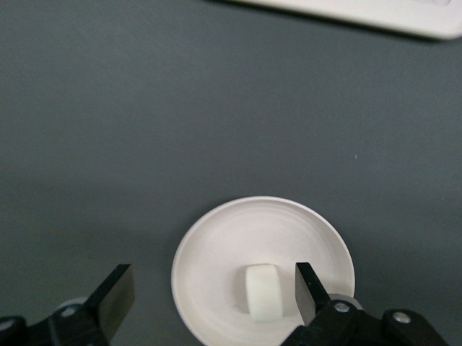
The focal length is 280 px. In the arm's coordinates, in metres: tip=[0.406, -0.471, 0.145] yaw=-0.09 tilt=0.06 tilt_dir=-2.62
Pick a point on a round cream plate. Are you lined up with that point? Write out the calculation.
Round cream plate: at (216, 231)
Where the gripper would land: (230, 216)
Error right in the picture ≈ -0.017 m
Error up in the picture ≈ -0.017 m
Picture right, in the arm's axes = (cos(yaw), sin(yaw)) = (cos(-0.09), sin(-0.09)) = (0.996, -0.090)
Picture up, in the arm's axes = (-sin(yaw), cos(yaw)) = (0.090, 0.996)
Move = error right × picture right + error up × picture up = -0.017 × (0.996, -0.090) + (-0.017) × (0.090, 0.996) = (-0.018, -0.015) m
Target = tip + move = (0.406, -0.471) + (-0.018, -0.015) = (0.388, -0.486) m
Length of the move = √((-0.018)² + (-0.015)²) = 0.023 m
Lined up (within 0.02 m)? 0.023 ≥ 0.02, so no
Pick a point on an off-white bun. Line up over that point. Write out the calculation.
Off-white bun: at (263, 293)
Where the gripper would land: (230, 216)
Error right in the picture ≈ 0.035 m
Error up in the picture ≈ -0.084 m
Picture right, in the arm's axes = (cos(yaw), sin(yaw)) = (cos(-0.09), sin(-0.09)) = (0.996, -0.090)
Picture up, in the arm's axes = (-sin(yaw), cos(yaw)) = (0.090, 0.996)
Move = error right × picture right + error up × picture up = 0.035 × (0.996, -0.090) + (-0.084) × (0.090, 0.996) = (0.027, -0.087) m
Target = tip + move = (0.406, -0.471) + (0.027, -0.087) = (0.433, -0.558) m
Length of the move = √(0.027² + (-0.087)²) = 0.091 m
Lined up before the move (within 0.02 m)? 0.091 ≥ 0.02, so no
